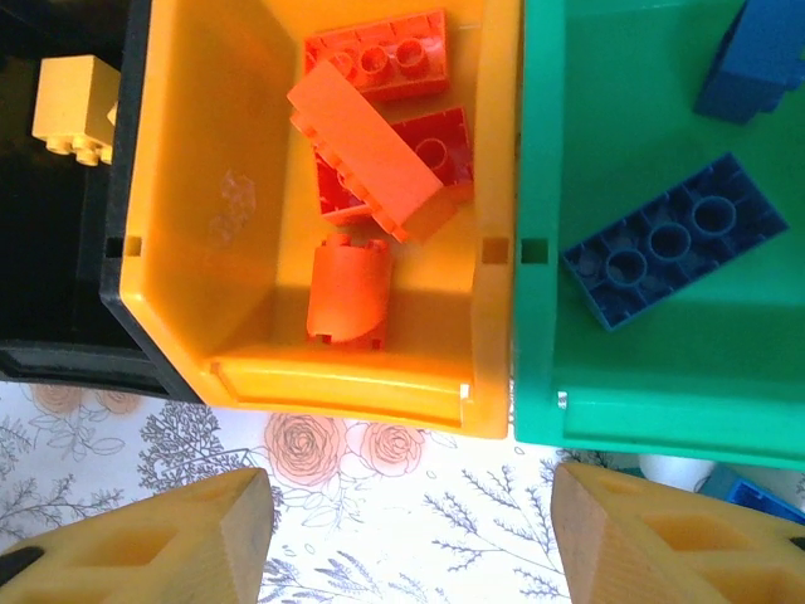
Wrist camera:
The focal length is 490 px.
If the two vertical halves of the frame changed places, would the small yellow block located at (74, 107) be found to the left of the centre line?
no
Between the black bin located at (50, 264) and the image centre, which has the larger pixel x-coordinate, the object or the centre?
the centre
